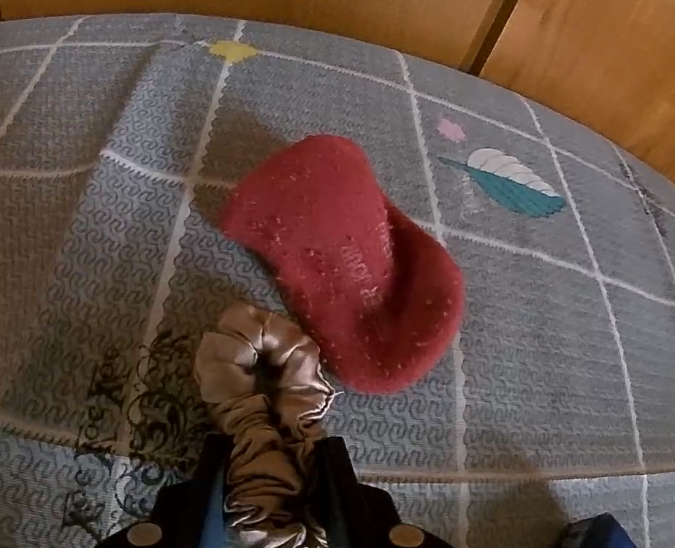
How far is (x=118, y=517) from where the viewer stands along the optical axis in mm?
89

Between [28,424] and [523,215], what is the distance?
0.222 m

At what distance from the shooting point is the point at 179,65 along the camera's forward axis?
200mm

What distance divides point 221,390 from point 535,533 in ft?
0.367

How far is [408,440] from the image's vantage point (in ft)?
0.414

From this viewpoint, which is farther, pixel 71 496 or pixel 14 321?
pixel 14 321

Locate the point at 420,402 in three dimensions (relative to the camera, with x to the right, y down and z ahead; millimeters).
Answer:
(27, 39, 135)

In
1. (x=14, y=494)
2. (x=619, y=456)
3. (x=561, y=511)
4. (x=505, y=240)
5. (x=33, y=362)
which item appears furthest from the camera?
(x=505, y=240)

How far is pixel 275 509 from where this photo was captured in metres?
0.095

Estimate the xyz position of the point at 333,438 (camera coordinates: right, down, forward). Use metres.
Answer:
(0.000, 0.041, 0.106)

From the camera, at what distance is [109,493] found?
0.300 feet

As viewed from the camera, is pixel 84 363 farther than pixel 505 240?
No

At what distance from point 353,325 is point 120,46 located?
0.641 ft

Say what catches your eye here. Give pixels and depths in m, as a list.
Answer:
- grey patterned bed cover (576,332): 0.178 m
- dark red grip-dot sock (342,259): 0.142 m
- tan satin scrunchie (277,427): 0.110 m

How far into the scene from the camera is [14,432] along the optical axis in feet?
0.295

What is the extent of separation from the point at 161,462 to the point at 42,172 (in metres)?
0.119

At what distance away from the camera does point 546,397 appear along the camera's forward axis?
6.00 inches

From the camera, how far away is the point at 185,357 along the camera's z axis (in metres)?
0.120
